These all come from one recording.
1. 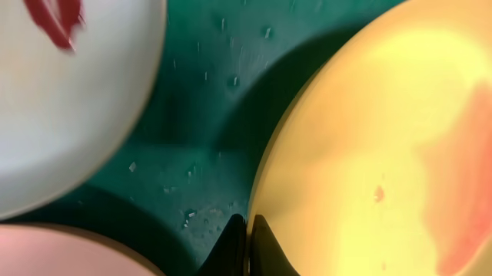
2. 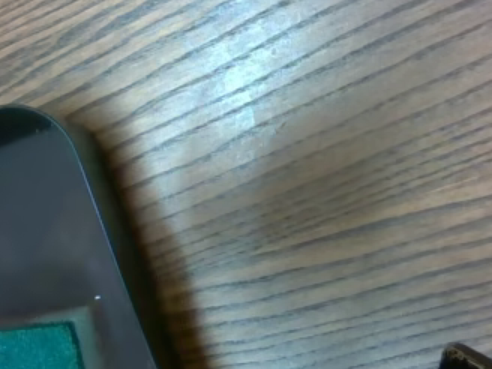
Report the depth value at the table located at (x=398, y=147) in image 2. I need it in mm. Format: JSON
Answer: {"estimate_mm": 201}
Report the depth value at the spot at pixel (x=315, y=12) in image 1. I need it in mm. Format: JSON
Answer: {"estimate_mm": 117}
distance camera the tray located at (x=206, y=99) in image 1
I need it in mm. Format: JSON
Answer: {"estimate_mm": 119}
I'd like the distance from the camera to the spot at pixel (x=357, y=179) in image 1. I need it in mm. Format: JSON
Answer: {"estimate_mm": 117}
